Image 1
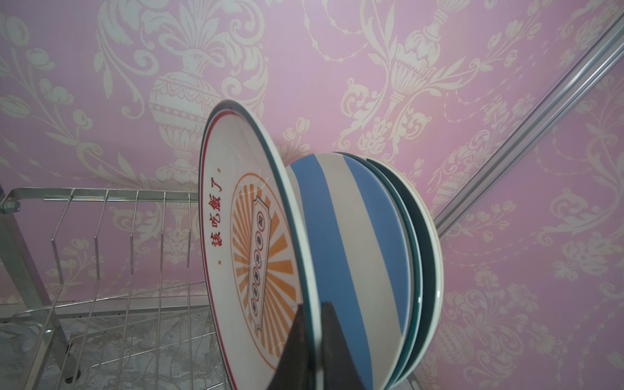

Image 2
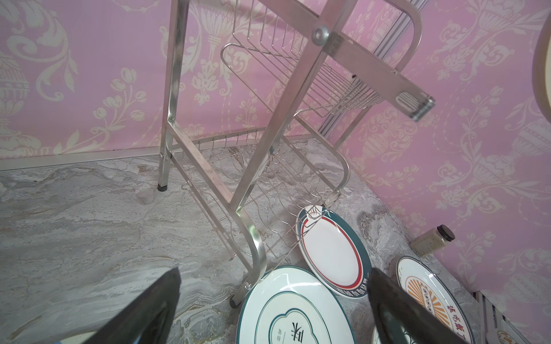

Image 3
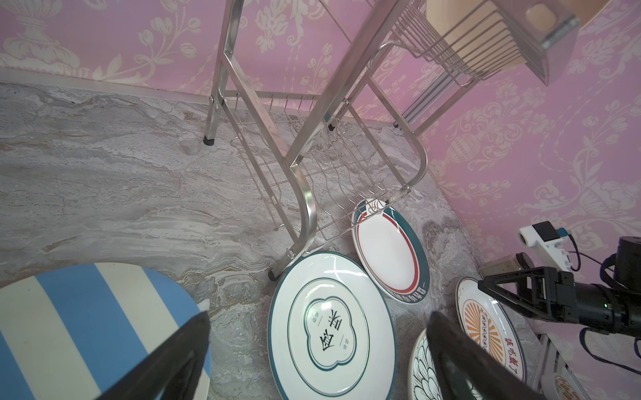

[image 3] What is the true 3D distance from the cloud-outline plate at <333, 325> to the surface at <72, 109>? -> ~43.9 centimeters
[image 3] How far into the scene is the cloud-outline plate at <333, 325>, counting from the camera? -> Roughly 32.4 centimeters.
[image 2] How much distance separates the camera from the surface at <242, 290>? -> Roughly 25.9 centimeters.
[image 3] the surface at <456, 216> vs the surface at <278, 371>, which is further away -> The surface at <456, 216>, I'd say.
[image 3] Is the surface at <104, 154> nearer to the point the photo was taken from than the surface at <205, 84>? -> Yes
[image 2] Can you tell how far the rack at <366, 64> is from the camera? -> Roughly 11.7 centimeters.
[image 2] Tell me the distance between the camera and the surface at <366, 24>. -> About 56.7 centimeters.
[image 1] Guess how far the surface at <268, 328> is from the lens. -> It's 14.9 centimeters away.
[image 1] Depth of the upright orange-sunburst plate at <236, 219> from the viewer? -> Close to 17.4 centimeters.
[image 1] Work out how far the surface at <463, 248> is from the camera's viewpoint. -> It's 54.7 centimeters away.
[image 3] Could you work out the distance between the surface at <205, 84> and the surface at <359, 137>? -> My estimate is 39.7 centimeters.
